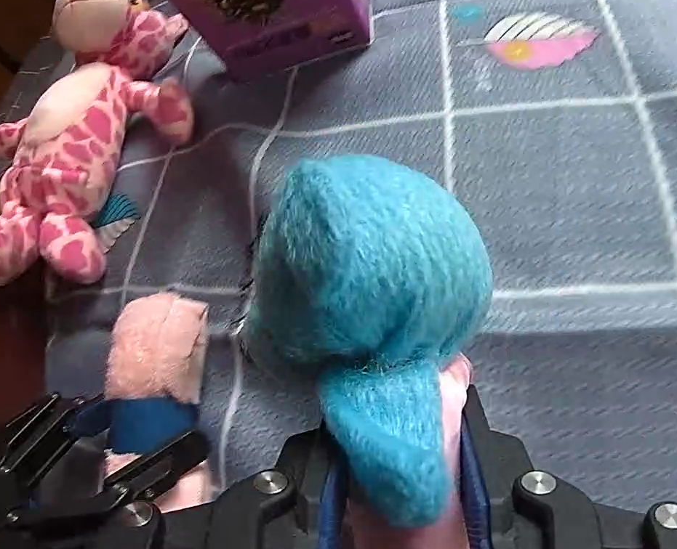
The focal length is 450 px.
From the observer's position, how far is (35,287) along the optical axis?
314 mm

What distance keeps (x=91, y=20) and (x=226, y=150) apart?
187 mm

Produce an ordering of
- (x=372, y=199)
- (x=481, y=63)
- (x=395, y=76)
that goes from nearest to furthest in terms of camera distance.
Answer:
(x=372, y=199)
(x=481, y=63)
(x=395, y=76)

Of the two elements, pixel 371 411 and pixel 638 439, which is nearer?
pixel 371 411

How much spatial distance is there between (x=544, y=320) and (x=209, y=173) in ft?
0.713

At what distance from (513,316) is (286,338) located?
0.118m

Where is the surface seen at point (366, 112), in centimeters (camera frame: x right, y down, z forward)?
(1.5, -9.5, 24.9)

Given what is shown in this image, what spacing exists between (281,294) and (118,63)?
1.224 ft

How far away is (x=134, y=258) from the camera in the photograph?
0.280m

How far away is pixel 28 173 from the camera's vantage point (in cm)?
26.9

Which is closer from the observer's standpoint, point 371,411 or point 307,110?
point 371,411

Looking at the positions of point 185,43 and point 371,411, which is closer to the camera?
point 371,411

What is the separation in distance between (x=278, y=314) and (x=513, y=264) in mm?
130

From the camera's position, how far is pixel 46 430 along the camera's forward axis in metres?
0.192

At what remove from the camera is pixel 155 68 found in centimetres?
36.9

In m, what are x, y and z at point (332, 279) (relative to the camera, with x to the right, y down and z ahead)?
(-0.001, 0.001, 0.075)

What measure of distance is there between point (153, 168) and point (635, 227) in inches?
12.49

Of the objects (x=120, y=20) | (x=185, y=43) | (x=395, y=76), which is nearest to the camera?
(x=395, y=76)

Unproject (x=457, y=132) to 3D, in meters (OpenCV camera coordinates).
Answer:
(0.061, -0.075, 0.219)

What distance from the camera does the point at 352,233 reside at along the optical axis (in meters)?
0.073

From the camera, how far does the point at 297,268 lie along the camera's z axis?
0.078 meters

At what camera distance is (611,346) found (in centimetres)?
15.0

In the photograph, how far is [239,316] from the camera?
227 mm
